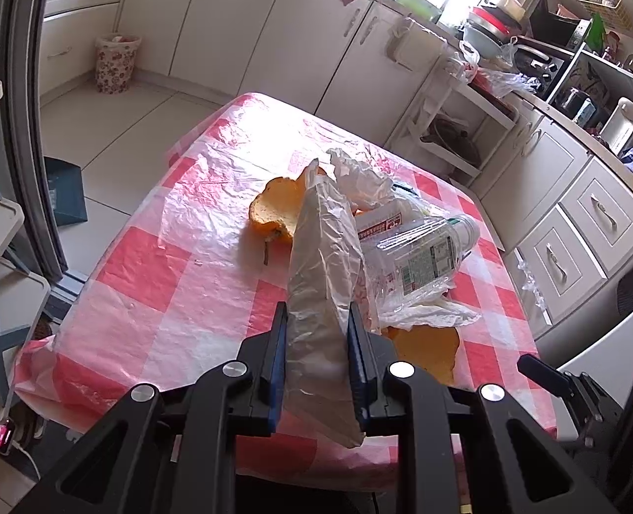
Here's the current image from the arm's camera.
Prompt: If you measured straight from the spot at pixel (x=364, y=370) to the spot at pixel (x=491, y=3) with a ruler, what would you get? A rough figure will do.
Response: ~196 centimetres

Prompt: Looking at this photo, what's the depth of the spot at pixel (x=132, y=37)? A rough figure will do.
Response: Depth: 94 centimetres.

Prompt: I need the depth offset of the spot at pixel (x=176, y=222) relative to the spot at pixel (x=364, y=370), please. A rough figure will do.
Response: 15 centimetres farther.

